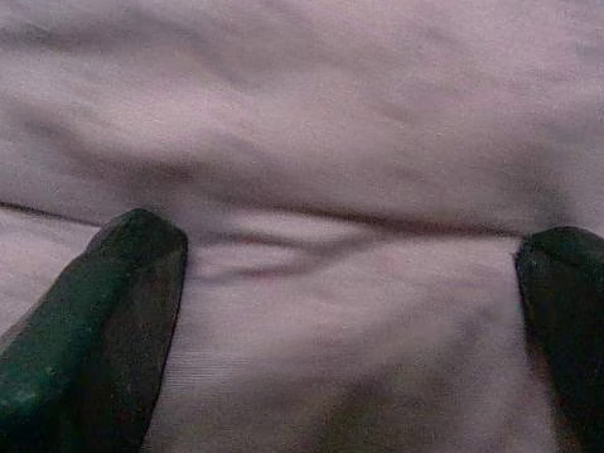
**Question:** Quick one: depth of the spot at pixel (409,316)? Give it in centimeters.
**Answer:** Looks like 9.0 cm.

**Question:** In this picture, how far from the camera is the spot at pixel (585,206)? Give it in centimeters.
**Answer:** That's 9.6 cm.

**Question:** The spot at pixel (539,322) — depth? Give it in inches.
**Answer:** Around 3.5 in.

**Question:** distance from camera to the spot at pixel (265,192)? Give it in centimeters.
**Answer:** That's 8.8 cm.

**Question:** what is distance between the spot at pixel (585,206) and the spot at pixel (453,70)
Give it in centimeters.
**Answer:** About 3.7 cm.

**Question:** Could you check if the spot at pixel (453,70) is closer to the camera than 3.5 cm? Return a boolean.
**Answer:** false

